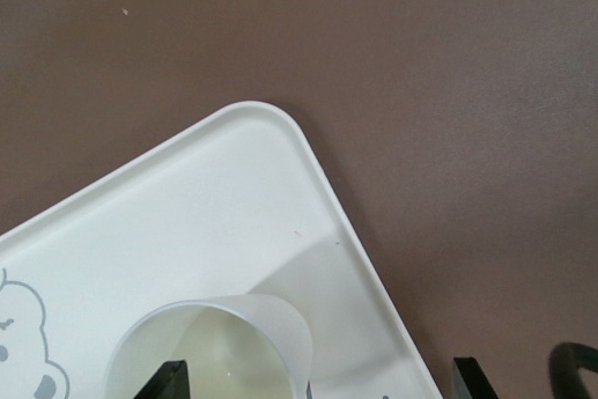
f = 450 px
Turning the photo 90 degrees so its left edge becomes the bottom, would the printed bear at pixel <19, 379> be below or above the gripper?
below
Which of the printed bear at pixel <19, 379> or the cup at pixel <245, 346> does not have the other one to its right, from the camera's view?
the cup
